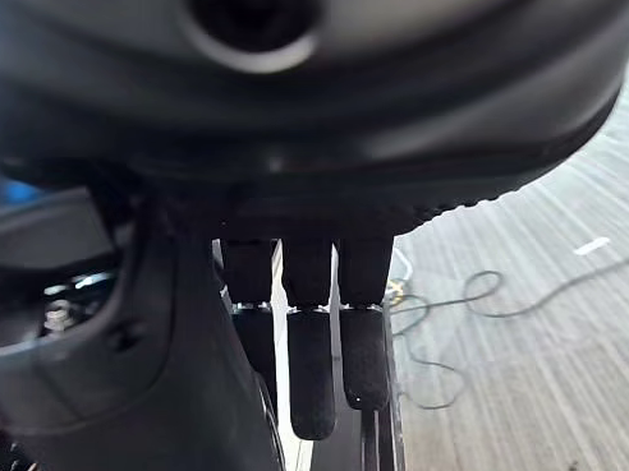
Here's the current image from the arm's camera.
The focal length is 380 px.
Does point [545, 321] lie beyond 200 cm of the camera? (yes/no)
No

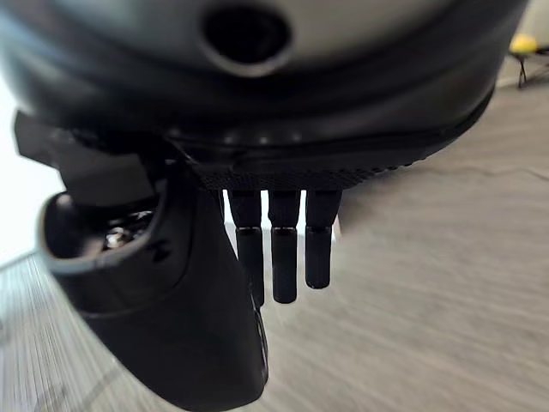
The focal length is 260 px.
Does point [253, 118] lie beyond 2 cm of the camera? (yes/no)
Yes

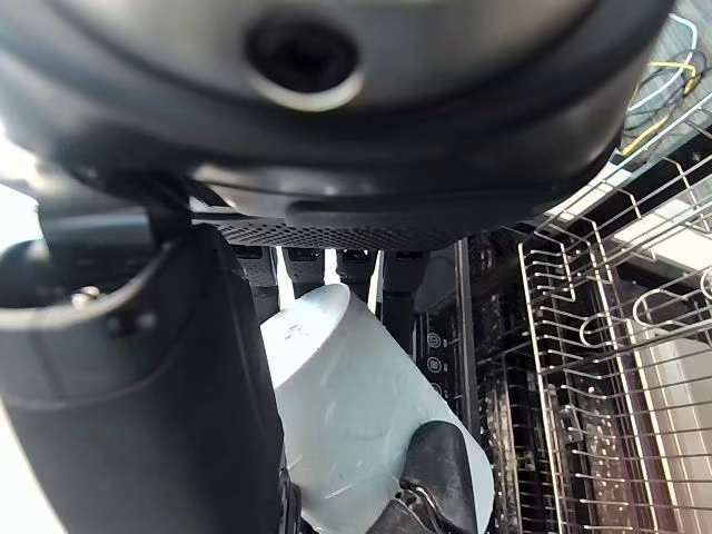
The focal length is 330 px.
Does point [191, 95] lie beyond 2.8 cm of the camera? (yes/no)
Yes

